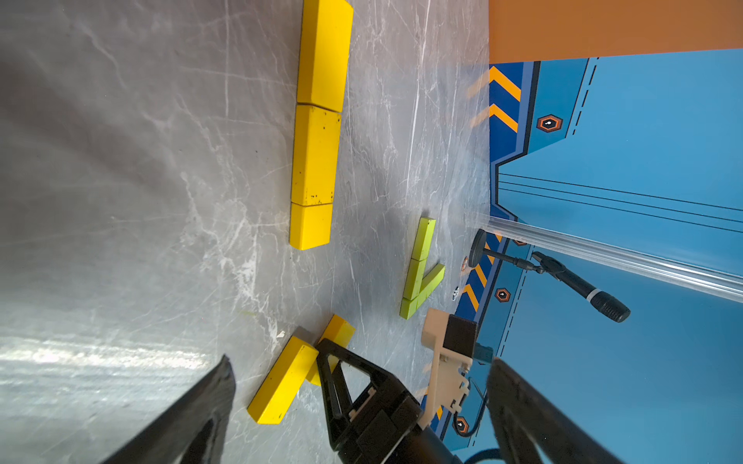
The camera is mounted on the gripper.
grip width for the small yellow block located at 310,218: 0.03 m
